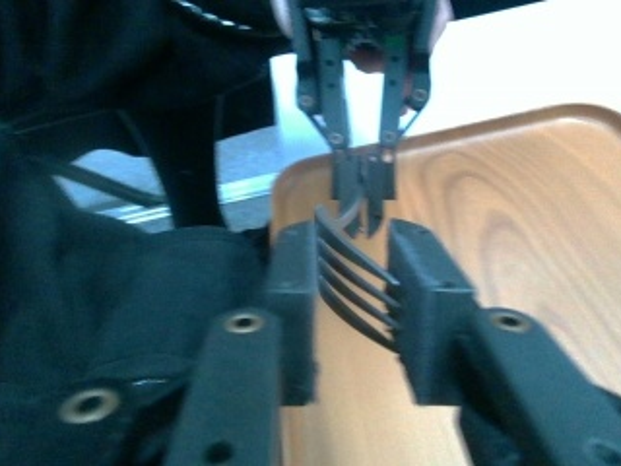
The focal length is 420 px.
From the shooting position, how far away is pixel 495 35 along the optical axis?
0.442 metres

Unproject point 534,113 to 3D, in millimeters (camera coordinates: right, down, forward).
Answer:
(176, -94, 327)

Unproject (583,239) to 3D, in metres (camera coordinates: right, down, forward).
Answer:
(0.162, 0.004, 0.248)

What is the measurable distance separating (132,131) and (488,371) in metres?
0.448

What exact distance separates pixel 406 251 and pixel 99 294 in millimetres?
241

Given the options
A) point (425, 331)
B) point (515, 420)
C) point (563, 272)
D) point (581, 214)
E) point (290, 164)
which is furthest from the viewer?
point (290, 164)

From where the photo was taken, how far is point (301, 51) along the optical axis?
7.67 inches

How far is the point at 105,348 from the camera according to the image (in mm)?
227

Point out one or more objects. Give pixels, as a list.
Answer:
- slim silver metal fork (356,282)

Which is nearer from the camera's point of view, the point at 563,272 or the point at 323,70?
the point at 323,70

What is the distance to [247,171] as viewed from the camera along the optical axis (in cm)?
165.7

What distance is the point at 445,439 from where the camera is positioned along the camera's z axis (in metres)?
0.190

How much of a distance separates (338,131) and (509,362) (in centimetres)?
15.3

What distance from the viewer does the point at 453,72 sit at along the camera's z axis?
1.353 ft

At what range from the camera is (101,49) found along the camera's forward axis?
0.322 m

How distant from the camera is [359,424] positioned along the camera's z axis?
7.97 inches

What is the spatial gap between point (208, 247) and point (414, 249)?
0.237 m

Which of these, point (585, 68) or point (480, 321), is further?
point (585, 68)
